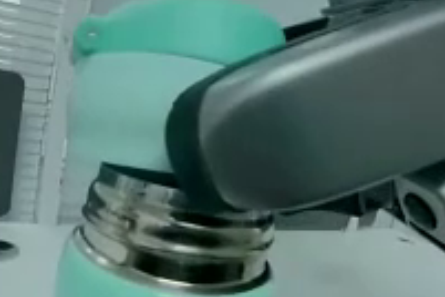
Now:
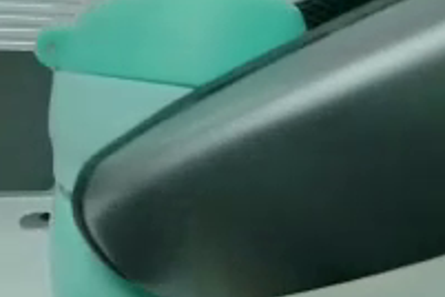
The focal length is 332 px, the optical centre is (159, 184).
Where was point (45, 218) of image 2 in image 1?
[0, 245]
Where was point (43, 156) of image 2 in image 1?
out of view
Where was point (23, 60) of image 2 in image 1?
out of view
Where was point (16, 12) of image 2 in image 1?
out of view
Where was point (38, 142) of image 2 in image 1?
out of view
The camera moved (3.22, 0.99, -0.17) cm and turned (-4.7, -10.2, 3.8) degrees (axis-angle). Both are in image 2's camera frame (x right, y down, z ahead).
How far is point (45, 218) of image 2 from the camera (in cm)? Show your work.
In image 1: (0, 245)
Lens distortion: too large to triangulate
Estimated depth ≈ 50.9 cm
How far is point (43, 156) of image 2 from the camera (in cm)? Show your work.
In image 1: out of view, so can't triangulate
Estimated depth ≈ 57.2 cm
